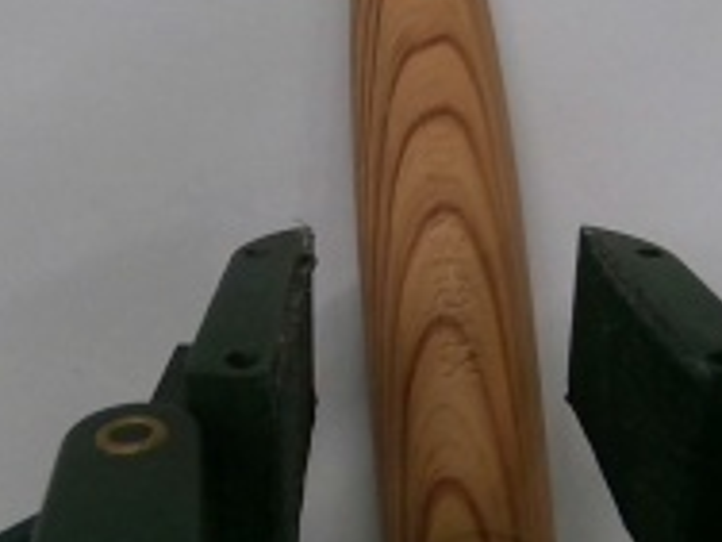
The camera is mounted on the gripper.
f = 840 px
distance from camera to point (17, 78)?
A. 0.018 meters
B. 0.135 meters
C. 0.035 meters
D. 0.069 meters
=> B.
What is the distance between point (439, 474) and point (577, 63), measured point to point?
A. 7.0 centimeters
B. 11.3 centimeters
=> A.
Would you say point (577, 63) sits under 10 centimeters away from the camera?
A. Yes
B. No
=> B.
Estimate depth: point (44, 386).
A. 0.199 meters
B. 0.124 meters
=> B.
